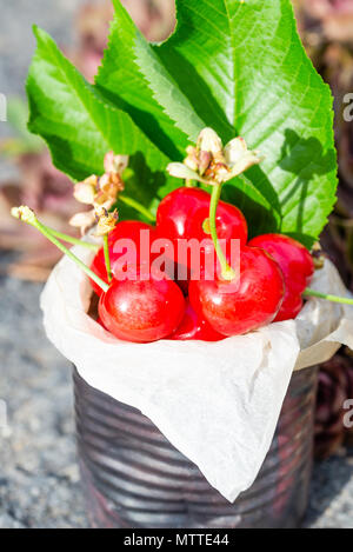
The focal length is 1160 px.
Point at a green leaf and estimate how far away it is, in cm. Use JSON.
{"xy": [86, 122], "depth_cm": 33.6}
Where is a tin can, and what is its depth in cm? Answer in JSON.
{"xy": [173, 480], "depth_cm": 33.5}
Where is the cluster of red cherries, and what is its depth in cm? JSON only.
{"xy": [201, 296], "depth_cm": 30.1}
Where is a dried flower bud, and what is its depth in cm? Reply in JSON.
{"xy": [214, 159], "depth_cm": 28.8}
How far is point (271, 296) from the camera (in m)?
0.300
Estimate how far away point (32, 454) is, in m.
0.417
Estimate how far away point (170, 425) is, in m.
0.302
